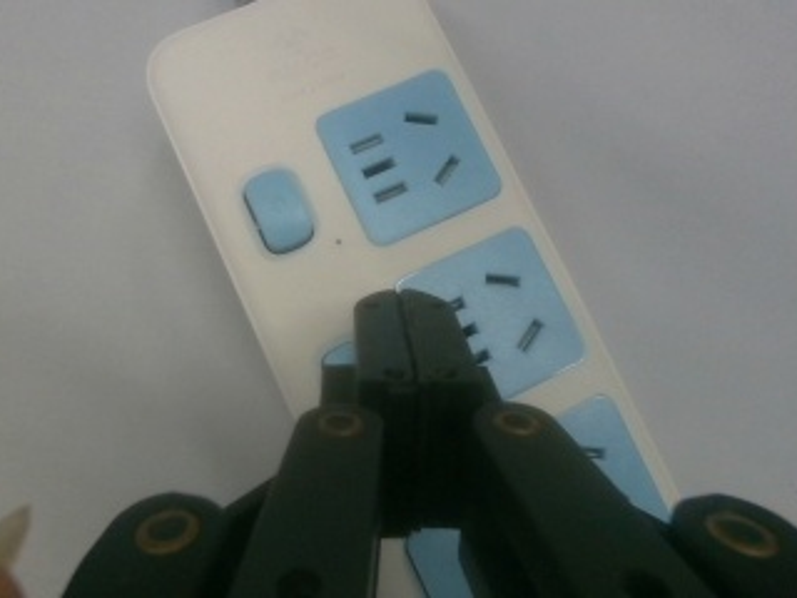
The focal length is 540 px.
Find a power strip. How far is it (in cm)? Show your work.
Location: (359, 193)
Edge pixels: (264, 351), (536, 215)
Apparent size = sqrt((536 - 264)**2 + (351 - 215)**2) = 304 px
Physical size ~ 6.9 cm
Distance from the camera = focal length * physical size / apparent size = 540 * 6.9 / 304 = 12.3 cm
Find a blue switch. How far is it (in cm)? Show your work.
Location: (275, 200)
Edge pixels: (263, 172), (296, 247)
Apparent size = sqrt((296 - 263)**2 + (247 - 172)**2) = 82 px
Physical size ~ 1.9 cm
Distance from the camera = focal length * physical size / apparent size = 540 * 1.9 / 82 = 12.5 cm
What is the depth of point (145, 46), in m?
0.15
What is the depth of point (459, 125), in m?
0.13
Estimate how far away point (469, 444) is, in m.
0.07
